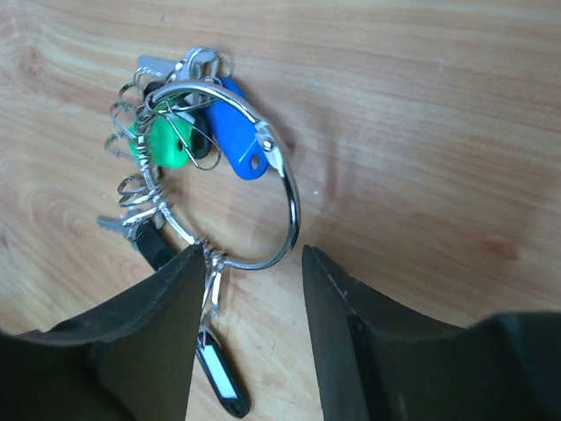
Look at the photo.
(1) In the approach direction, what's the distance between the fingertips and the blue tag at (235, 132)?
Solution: Something like 1.4 in.
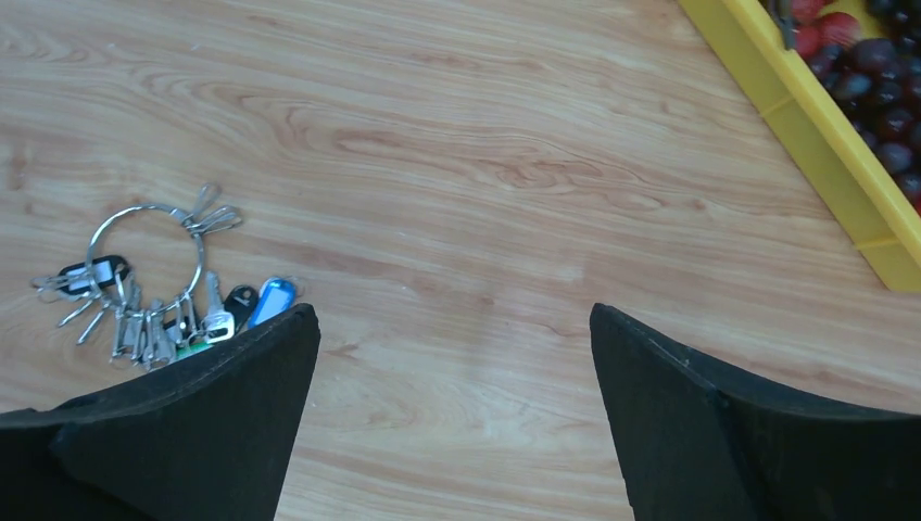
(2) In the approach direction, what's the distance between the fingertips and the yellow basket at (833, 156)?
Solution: Something like 7.3 in.
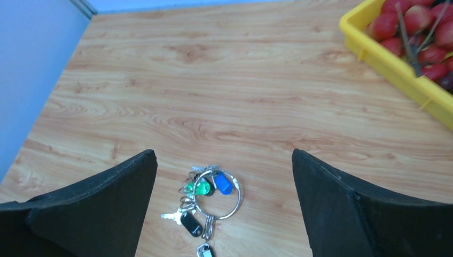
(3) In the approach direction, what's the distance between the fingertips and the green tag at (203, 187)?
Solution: Something like 3.7 in.
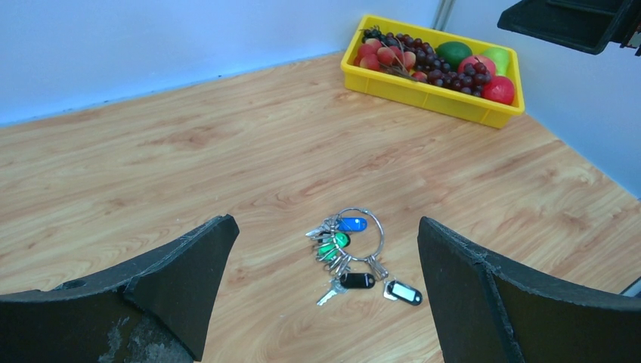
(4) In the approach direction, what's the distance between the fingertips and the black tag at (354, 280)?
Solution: Something like 3.9 in.
